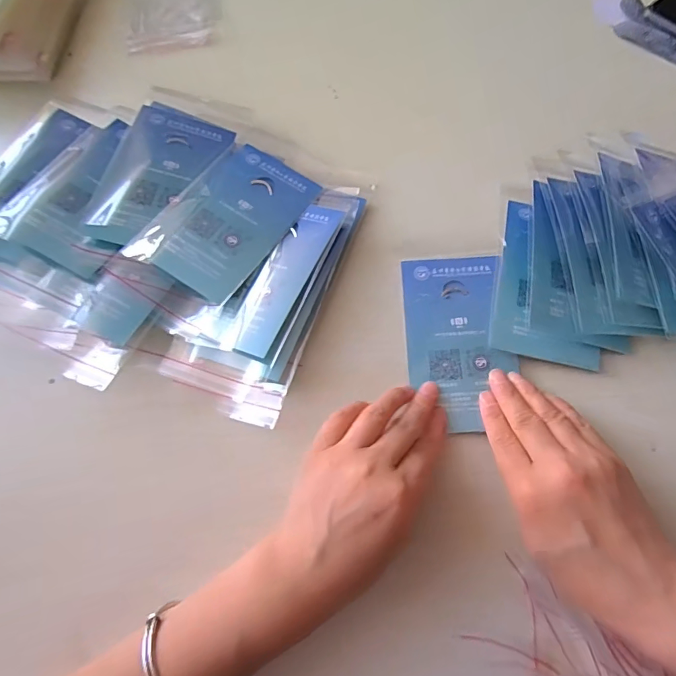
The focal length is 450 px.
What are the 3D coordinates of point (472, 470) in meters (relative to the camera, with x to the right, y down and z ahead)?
(0.092, 0.089, 0.302)

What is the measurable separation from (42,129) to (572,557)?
1.636ft

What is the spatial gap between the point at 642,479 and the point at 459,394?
0.435 feet

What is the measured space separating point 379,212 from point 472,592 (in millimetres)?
289

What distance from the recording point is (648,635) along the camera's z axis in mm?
217

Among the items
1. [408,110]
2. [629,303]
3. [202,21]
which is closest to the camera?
[629,303]

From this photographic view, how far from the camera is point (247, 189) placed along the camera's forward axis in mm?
381

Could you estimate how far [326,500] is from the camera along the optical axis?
0.266 meters

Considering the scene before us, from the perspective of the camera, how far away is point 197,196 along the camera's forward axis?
1.231ft

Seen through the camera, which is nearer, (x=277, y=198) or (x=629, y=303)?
(x=629, y=303)

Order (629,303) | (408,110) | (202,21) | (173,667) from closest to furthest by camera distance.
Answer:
(173,667)
(629,303)
(408,110)
(202,21)

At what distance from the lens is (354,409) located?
299mm

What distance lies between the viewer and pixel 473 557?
0.946 ft

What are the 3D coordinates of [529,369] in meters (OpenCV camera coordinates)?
(0.140, 0.022, 0.318)

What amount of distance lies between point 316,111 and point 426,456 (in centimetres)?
33.5

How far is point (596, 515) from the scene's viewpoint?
232mm

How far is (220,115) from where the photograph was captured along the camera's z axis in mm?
421

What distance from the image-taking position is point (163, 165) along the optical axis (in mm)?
385

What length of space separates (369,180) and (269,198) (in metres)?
0.090

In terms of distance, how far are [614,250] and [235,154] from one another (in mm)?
318

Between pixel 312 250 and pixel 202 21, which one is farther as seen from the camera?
pixel 202 21

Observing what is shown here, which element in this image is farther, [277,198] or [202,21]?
[202,21]

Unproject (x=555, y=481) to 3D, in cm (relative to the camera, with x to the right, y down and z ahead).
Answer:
(12.0, 7.9, 24.2)
